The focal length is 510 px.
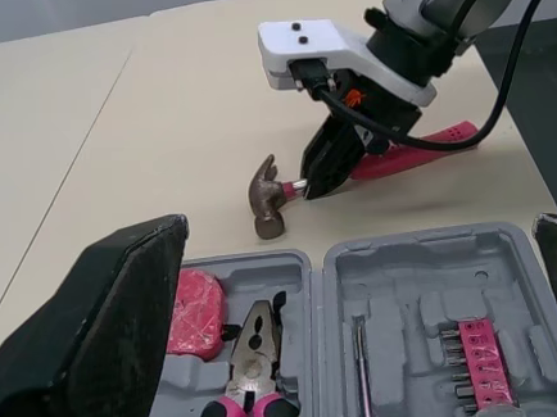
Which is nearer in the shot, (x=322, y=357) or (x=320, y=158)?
(x=322, y=357)

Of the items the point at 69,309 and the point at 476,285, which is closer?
the point at 69,309

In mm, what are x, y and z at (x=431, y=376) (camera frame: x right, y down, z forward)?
(76, 83, 245)

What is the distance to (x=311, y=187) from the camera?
358 millimetres

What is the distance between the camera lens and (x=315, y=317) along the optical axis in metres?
0.277

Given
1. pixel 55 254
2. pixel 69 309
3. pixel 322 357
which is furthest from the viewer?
pixel 55 254

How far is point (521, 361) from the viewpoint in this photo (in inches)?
9.26

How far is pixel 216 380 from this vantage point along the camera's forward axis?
275 millimetres

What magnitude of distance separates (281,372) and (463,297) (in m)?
0.105

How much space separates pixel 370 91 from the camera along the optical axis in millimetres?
295

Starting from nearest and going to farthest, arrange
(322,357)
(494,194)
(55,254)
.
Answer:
1. (322,357)
2. (494,194)
3. (55,254)

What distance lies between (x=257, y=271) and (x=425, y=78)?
157 mm

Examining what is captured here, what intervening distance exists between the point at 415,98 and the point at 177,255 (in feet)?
0.770

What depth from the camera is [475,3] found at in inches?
10.18

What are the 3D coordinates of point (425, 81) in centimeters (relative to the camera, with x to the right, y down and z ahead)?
(8.9, -7.7, 29.2)

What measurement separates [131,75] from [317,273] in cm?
40.2

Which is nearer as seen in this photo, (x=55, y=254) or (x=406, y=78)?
(x=406, y=78)

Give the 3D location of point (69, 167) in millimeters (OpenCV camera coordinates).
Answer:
(-197, -39, 488)

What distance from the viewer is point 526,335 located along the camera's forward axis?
0.804ft

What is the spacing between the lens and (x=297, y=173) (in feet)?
1.282

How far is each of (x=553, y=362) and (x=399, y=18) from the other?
0.649 feet

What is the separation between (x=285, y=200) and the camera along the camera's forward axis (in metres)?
0.370

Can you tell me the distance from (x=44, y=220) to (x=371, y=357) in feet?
1.033
